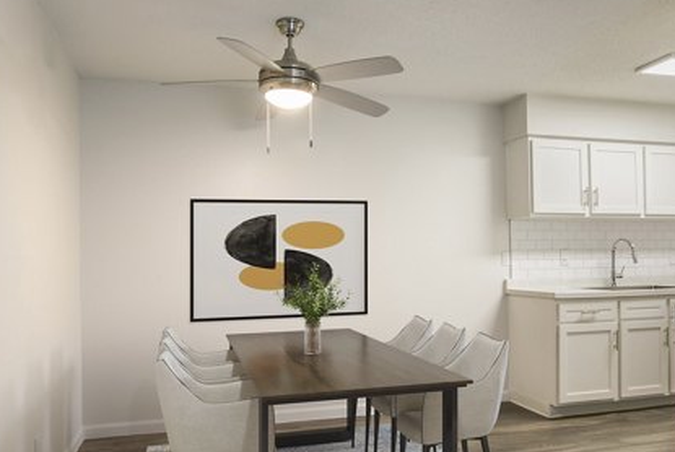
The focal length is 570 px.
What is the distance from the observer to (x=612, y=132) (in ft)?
16.0

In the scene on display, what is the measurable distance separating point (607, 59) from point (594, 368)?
2.30 meters

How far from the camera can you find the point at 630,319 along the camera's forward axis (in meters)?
4.48

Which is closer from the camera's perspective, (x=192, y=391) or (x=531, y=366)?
(x=192, y=391)

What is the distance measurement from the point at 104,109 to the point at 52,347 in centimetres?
183

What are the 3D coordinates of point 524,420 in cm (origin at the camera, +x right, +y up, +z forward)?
(144, -150, 427)

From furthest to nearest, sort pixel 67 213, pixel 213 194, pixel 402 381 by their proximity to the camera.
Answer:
pixel 213 194
pixel 67 213
pixel 402 381

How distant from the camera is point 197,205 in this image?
4.27 meters

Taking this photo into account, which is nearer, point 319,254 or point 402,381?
point 402,381

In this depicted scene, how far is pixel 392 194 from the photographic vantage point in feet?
15.4

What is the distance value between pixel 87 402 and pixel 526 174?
3.82m

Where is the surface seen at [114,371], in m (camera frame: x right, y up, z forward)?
(-1.62, -1.06, 4.07)

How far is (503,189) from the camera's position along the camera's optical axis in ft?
16.4

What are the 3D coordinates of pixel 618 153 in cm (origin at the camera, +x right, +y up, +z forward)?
(242, 62, 491)

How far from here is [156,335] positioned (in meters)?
4.17

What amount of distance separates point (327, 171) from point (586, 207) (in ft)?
7.27

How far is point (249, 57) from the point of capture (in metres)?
2.61

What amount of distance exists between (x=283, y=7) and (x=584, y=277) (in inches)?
145

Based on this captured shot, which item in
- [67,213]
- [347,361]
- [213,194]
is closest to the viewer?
[347,361]

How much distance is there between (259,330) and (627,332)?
2921mm

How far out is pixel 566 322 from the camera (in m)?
4.34

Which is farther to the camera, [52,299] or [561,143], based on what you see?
[561,143]

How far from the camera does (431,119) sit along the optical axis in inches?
191
